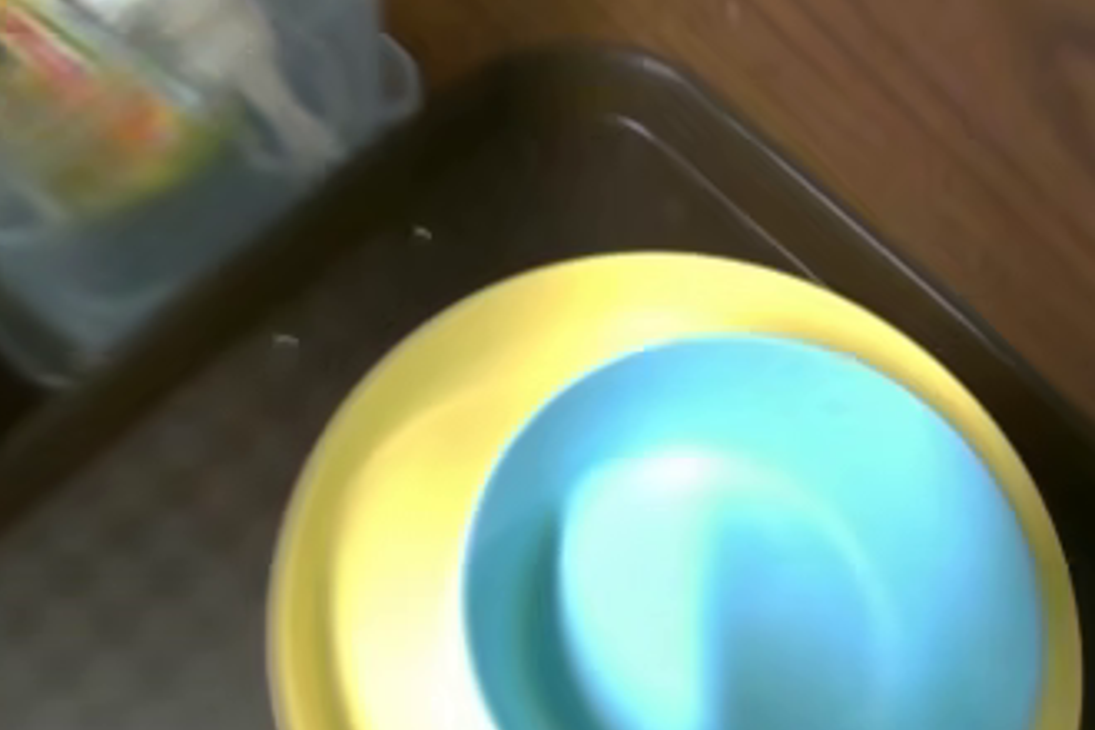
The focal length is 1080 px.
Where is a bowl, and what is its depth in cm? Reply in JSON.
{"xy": [751, 602], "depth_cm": 25.4}
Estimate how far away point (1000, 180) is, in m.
0.302
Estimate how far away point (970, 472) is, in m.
0.225
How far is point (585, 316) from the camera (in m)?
0.274
